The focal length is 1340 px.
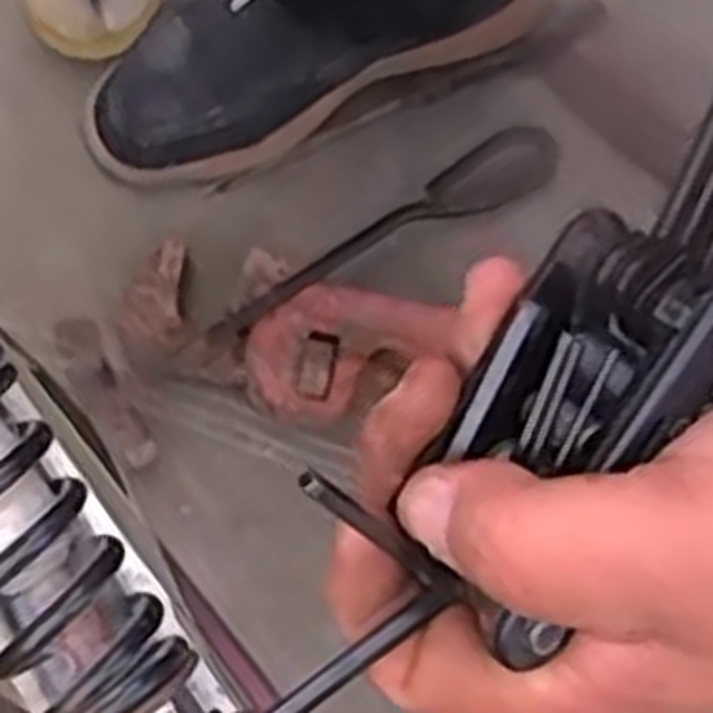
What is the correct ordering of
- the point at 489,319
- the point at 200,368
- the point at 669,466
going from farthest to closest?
the point at 200,368 > the point at 489,319 > the point at 669,466

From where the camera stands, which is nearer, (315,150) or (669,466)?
(669,466)

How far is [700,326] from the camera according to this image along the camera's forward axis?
0.259 metres

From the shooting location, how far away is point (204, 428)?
0.710 m

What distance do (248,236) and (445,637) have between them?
0.474m

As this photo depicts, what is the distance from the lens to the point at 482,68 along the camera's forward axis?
2.505 feet

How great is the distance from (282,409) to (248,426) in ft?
0.083

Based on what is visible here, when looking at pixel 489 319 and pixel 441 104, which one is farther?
pixel 441 104

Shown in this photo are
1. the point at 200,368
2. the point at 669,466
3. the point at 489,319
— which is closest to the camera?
the point at 669,466

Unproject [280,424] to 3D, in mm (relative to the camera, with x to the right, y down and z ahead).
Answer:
(-40, 36, 718)

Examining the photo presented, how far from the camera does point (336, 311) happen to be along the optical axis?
72.1 centimetres

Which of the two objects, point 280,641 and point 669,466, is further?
point 280,641

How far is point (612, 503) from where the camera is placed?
0.246m

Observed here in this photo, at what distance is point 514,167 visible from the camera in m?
0.751

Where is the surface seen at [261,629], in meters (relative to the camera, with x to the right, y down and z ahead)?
(-0.050, 0.143, 0.717)

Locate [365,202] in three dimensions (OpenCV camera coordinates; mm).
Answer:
(5, -87, 755)

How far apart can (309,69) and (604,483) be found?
533mm

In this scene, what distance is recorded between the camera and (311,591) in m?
0.730

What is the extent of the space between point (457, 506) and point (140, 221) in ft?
1.640

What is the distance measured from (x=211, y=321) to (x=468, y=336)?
447 mm

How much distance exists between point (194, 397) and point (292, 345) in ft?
0.193

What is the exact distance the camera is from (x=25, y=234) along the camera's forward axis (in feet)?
2.328

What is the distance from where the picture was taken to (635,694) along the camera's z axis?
0.267 m
